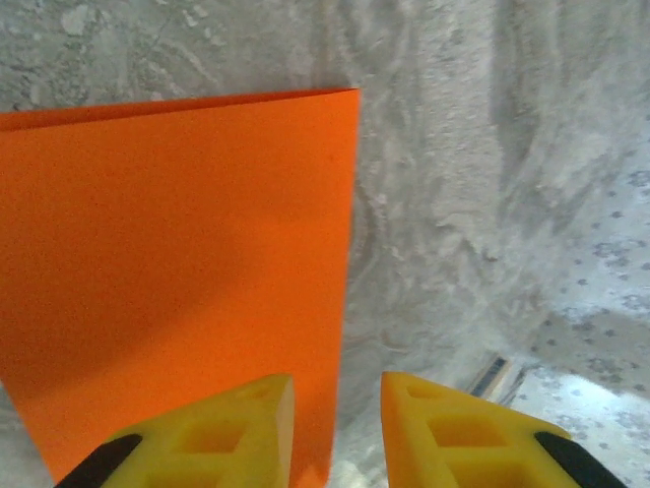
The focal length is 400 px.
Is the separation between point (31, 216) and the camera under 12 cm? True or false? True
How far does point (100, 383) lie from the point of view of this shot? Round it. Approximately 10 cm
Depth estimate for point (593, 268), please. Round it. Approximately 63 cm
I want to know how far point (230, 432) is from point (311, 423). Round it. Approximately 12 cm
